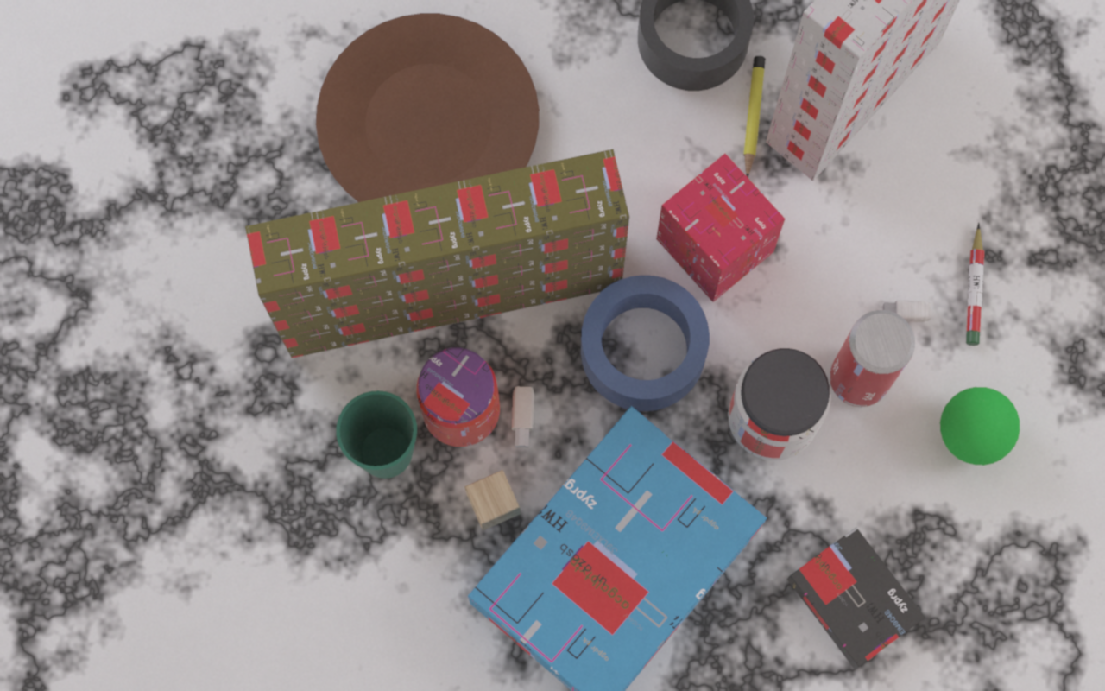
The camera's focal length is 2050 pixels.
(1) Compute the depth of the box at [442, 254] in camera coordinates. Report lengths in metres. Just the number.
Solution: 1.59
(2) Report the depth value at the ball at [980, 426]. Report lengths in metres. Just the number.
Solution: 1.70
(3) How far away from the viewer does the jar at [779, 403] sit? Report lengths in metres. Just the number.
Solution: 1.66
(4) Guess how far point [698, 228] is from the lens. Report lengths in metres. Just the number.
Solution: 1.71
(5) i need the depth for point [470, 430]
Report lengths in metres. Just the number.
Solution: 1.70
